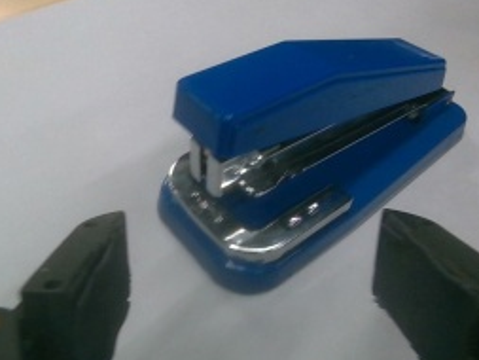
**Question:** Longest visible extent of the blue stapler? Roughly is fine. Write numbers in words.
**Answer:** Eleven centimetres

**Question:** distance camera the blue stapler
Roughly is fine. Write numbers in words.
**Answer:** Twelve centimetres

